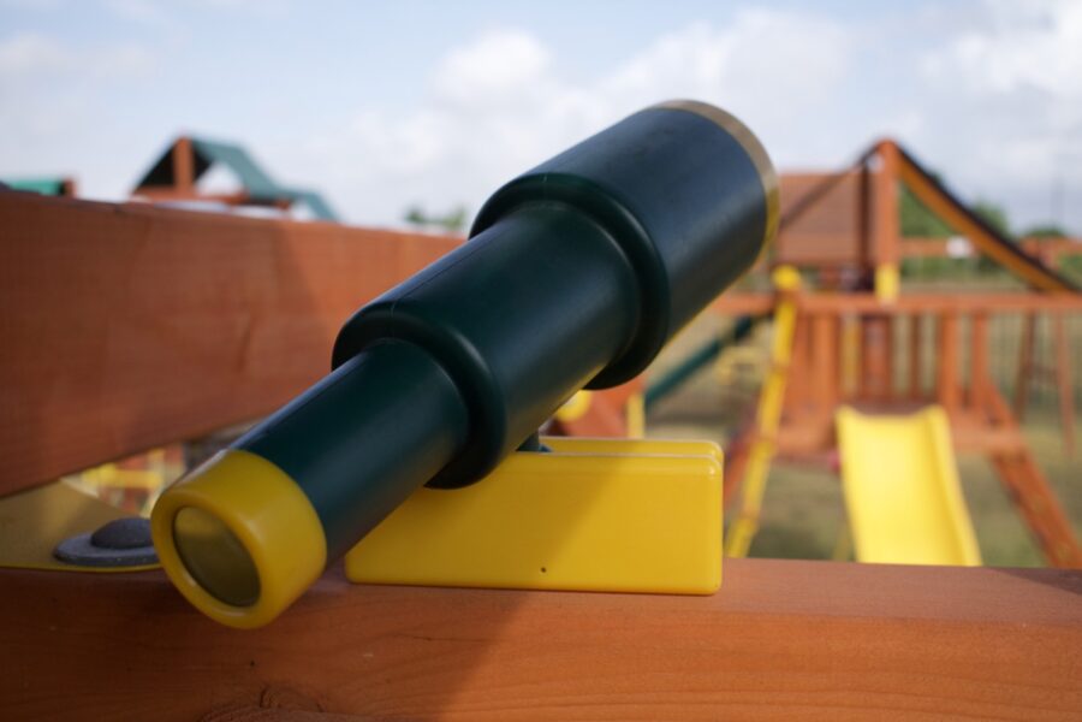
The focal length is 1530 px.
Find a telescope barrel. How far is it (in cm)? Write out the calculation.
Location: (479, 351)
Edge pixels: (176, 583), (753, 140)
Size in pixels = √((753 − 176)² + (583 − 140)²) = 727 px
Real size ≈ 27.1 cm
Depth = focal length × real size ÷ size in pixels = 1530 × 27.1 ÷ 727 = 57.0 cm
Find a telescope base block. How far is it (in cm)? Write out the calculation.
Location: (562, 524)
Edge pixels: (349, 552), (720, 506)
Size in pixels = √((720 − 349)² + (552 − 506)²) = 374 px
Real size ≈ 15.2 cm
Depth = focal length × real size ÷ size in pixels = 1530 × 15.2 ÷ 374 = 62.2 cm
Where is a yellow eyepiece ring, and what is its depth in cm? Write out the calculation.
Location: (238, 531)
Edge pixels: (180, 480), (297, 597)
Size in pixels = √((297 − 180)² + (597 − 480)²) = 165 px
Real size ≈ 5.5 cm
Depth = focal length × real size ÷ size in pixels = 1530 × 5.5 ÷ 165 = 51.0 cm
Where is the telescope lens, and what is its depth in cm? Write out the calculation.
Location: (215, 557)
Edge pixels: (178, 512), (253, 603)
Size in pixels = √((253 − 178)² + (603 − 512)²) = 118 px
Real size ≈ 4.1 cm
Depth = focal length × real size ÷ size in pixels = 1530 × 4.1 ÷ 118 = 53.2 cm
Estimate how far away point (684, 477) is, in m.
0.622
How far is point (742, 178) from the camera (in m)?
0.683
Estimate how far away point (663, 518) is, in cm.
62.3
